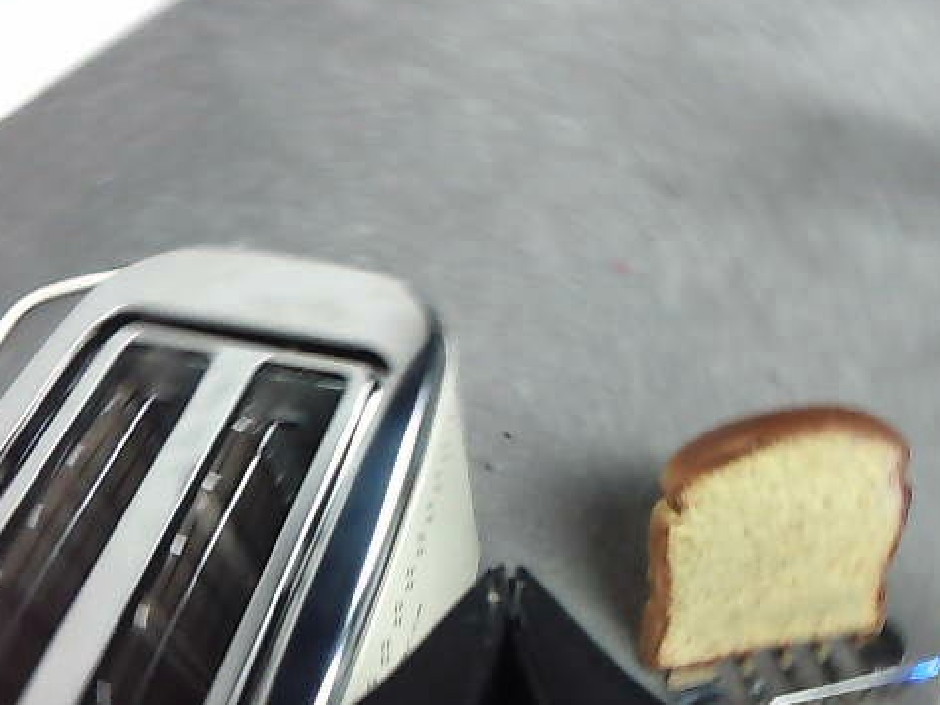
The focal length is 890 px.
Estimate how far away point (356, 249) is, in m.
0.630
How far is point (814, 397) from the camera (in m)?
0.537
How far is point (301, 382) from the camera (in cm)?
33.3
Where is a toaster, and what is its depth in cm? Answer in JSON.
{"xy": [200, 532], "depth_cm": 30.8}
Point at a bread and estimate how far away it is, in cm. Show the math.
Location: (779, 514)
Edges: (650, 538), (899, 538)
Size in pixels = 899 - 650 = 249 px
Actual size ~ 11.3 cm
Distance from the camera = focal length * actual size / size in pixels = 890 * 11.3 / 249 = 40.4 cm
